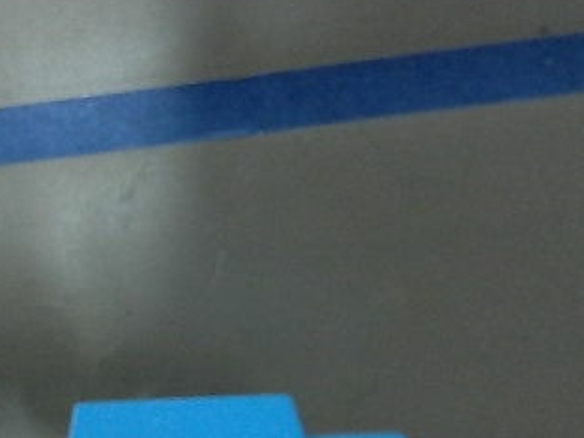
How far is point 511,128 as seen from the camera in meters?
0.153

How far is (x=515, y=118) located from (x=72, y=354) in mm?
89

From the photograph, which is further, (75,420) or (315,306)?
(315,306)

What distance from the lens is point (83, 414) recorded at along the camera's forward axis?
13.4 centimetres

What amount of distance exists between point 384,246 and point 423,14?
4.0cm

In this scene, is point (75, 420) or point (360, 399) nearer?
point (75, 420)

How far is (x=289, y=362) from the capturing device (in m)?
0.161

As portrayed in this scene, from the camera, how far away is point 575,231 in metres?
0.158

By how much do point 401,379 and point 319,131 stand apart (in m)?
0.049

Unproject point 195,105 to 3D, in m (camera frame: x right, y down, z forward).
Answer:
(-0.017, -0.020, 0.150)

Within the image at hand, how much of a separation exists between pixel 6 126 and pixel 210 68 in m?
0.037

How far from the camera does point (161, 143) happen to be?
0.494 ft

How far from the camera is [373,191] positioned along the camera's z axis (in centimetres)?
15.4

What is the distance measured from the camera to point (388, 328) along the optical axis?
0.525 feet

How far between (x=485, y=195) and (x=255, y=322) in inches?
1.82

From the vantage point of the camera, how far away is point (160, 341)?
0.158m

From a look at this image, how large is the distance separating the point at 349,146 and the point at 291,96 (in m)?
0.013

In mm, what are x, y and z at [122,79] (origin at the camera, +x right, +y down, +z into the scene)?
(-29, -24, 148)

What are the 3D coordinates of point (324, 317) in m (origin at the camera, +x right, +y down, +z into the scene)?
(0.006, 0.018, 0.159)

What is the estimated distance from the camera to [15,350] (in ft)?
0.514
